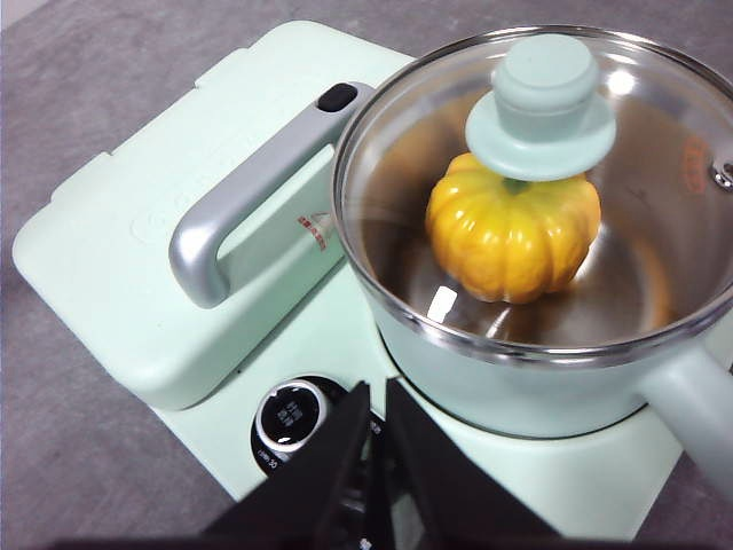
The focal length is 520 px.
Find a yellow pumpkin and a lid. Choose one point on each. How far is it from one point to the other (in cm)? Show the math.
Yellow pumpkin: pixel (512, 240), depth ≈ 22.7 cm
Lid: pixel (649, 285), depth ≈ 22.2 cm
Offset in the image plane ≈ 6.0 cm
Depth offset = 22.7 - 22.2 = 0.5 cm
Straight-line distance = sqrt(offset in the image plane^2 + depth offset^2) = sqrt(6.0^2 + 0.5^2) = 6.0 cm
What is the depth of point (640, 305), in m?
0.226
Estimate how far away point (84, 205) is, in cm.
30.5
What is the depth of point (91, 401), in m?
0.339
